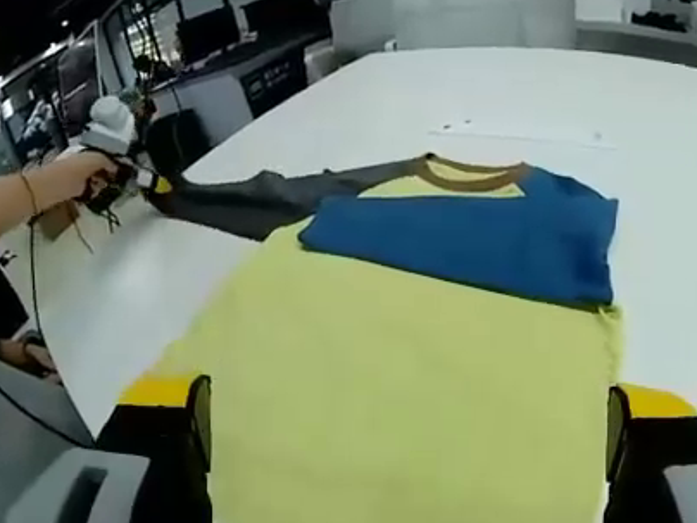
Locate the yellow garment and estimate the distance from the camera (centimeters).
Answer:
[399,392], 23.5 centimeters

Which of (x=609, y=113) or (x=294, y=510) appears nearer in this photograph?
(x=294, y=510)

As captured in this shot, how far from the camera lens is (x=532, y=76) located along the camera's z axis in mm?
613

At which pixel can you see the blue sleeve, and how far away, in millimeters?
[477,233], 317 millimeters

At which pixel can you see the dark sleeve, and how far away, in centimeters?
(270, 195), 46.8 centimeters

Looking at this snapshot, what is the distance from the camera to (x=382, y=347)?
26.5 centimetres

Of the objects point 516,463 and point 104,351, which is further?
point 104,351

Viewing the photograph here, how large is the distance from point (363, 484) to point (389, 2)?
2.440 meters

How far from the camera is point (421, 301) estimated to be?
286 millimetres

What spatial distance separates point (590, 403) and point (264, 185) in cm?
45.6

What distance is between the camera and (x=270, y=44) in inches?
89.90

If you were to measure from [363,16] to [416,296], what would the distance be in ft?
7.655

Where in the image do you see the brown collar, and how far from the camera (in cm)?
[475,170], 39.8 cm

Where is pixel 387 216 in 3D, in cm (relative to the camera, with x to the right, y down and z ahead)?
(4.0, -4.6, 37.2)

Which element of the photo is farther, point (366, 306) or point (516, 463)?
point (366, 306)

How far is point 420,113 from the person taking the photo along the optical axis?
577 millimetres

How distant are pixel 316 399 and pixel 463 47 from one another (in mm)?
1146

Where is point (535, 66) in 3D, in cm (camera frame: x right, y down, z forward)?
(42.0, -44.4, 66.5)

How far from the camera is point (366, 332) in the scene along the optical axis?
0.279 metres

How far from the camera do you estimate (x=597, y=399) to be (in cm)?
18.1

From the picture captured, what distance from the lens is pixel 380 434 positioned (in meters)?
0.217
